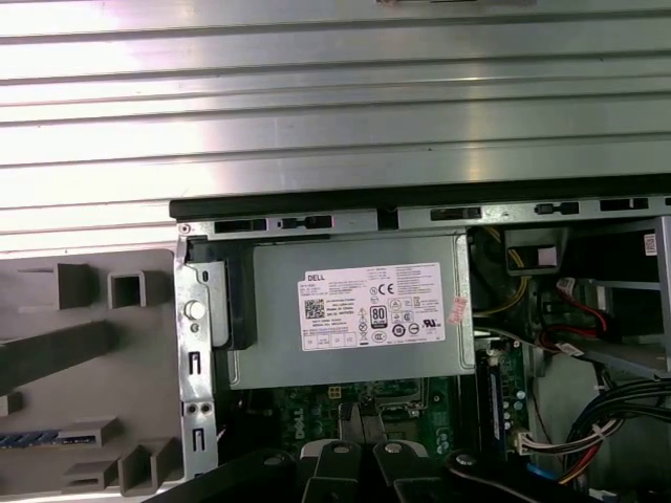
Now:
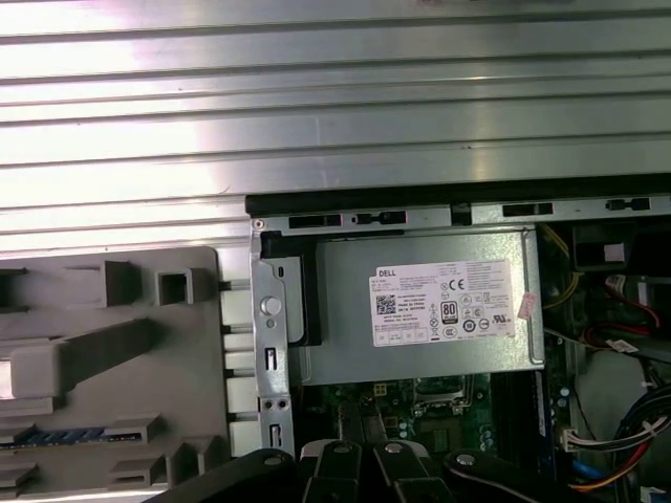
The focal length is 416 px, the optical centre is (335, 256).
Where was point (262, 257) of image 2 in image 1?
[186, 261]
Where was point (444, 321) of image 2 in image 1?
[373, 325]
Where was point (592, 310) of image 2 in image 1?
[551, 313]
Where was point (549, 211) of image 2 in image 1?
[478, 215]
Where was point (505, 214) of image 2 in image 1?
[433, 218]
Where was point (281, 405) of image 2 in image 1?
[205, 409]
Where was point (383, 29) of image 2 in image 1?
[342, 31]
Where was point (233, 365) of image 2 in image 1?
hidden
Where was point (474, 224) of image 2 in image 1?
[402, 229]
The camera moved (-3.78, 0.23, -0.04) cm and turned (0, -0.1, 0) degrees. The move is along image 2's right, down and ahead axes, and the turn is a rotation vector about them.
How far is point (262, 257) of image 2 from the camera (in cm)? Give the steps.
Same point in image 1: (186, 261)
Lens distortion: small
Corrected for the turn = (186, 261) rotated by (0, 0.1, 0) degrees = (187, 261)
Shift in x = 187 - 262 = -75 px
Pixels from centre = 187 - 335 = -148 px
Depth = (focal length * move right - pixels from centre * move ahead) / shift = (416 * (-3.78) - (-148) * (-0.04)) / (-75) = (-1572.48 - 5.92) / (-75) = -1578.4 / (-75) = 21.0 cm
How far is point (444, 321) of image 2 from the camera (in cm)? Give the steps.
Same point in image 1: (373, 325)
Lens distortion: small
Corrected for the turn = (373, 325) rotated by (0, 0.1, 0) degrees = (374, 325)
Shift in x = 374 - 444 = -70 px
Pixels from centre = 374 - 335 = 39 px
Depth = (focal length * move right - pixels from centre * move ahead) / shift = (416 * (-3.78) - 39 * (-0.04)) / (-70) = (-1572.48 - (-1.56)) / (-70) = -1570.92 / (-70) = 22.4 cm
